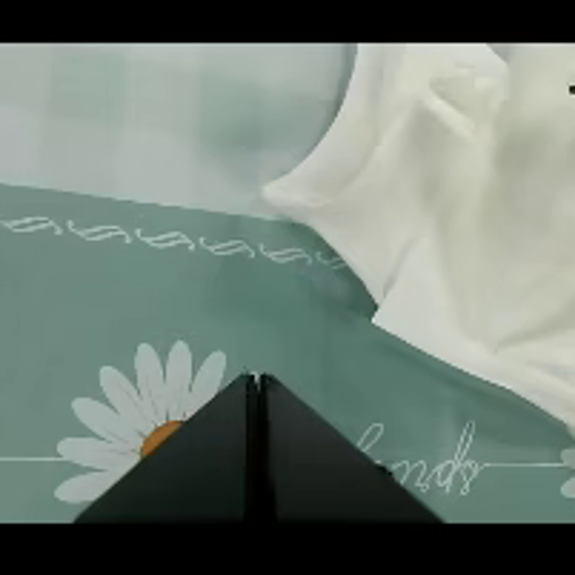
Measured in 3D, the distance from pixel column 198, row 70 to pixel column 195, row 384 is 17 centimeters.
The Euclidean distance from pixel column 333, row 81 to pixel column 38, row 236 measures 19 centimeters.
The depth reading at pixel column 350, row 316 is 40 centimeters.
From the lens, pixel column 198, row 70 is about 38 centimeters away.
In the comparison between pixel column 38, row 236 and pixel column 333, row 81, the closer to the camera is pixel column 38, row 236.
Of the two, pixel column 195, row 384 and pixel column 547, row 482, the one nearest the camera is pixel column 195, row 384.
